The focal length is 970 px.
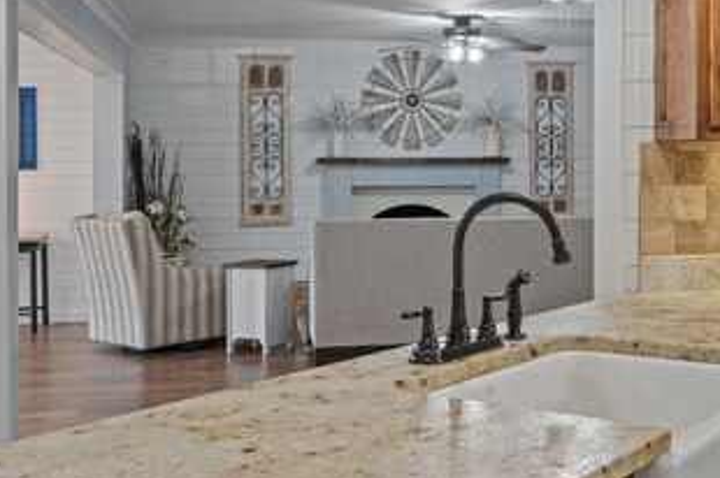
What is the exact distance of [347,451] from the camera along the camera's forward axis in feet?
4.22

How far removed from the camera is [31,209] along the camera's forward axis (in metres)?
8.43

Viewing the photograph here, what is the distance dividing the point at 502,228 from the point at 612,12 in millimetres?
2833

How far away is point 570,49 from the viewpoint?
333 inches

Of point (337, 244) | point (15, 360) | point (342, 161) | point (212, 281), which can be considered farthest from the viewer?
point (342, 161)

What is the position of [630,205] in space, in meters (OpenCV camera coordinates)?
(0.79, -0.10, 2.75)

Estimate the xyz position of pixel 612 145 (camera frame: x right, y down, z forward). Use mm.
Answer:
(742, -276, 2774)

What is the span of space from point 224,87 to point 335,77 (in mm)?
958

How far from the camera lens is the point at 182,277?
7.02 m

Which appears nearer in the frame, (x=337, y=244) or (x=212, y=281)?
(x=337, y=244)

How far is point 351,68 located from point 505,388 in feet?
22.7

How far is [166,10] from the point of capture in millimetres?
7275

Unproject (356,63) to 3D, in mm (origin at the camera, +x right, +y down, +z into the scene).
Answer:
(-24, -1550, 8538)

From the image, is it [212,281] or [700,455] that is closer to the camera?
[700,455]

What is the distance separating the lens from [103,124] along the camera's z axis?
27.2ft

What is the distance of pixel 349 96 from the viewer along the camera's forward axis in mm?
8583

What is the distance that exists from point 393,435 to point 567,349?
2.71ft

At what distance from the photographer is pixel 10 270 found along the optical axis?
4.41 meters

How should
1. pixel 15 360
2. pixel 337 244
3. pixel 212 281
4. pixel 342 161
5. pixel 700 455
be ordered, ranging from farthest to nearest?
pixel 342 161 > pixel 212 281 > pixel 337 244 > pixel 15 360 > pixel 700 455

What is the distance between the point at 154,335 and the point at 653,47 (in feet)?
16.0

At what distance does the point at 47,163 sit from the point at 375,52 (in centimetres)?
286

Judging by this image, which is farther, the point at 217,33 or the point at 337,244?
the point at 217,33

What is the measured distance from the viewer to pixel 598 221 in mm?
2811
